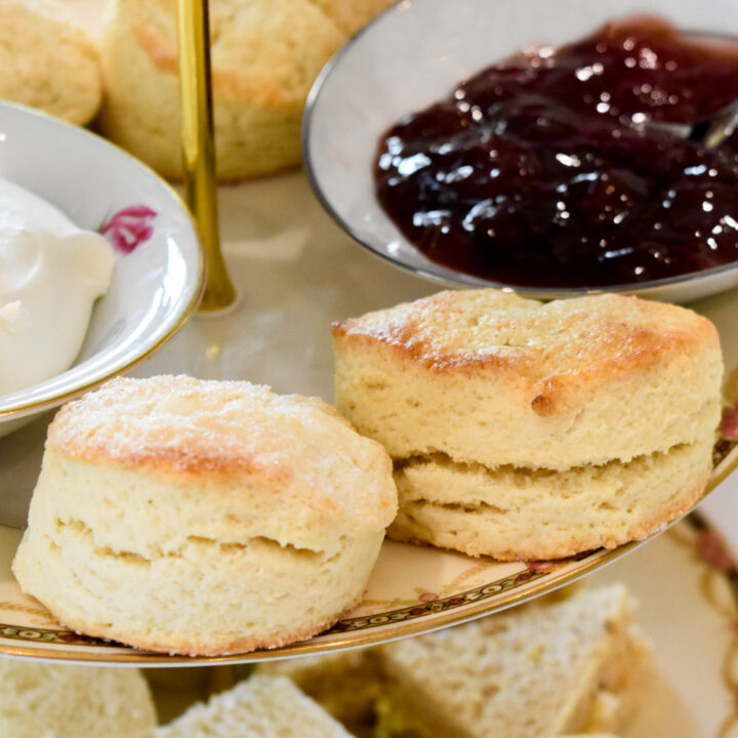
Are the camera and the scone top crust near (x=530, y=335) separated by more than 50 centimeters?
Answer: no
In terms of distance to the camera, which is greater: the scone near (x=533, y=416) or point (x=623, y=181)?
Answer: point (x=623, y=181)
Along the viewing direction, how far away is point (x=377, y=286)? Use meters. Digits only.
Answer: 0.337
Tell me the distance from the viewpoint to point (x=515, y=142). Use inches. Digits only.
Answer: 13.6
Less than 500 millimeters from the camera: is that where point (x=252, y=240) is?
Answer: yes
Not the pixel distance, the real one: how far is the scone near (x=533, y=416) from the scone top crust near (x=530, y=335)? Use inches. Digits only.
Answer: 0.7
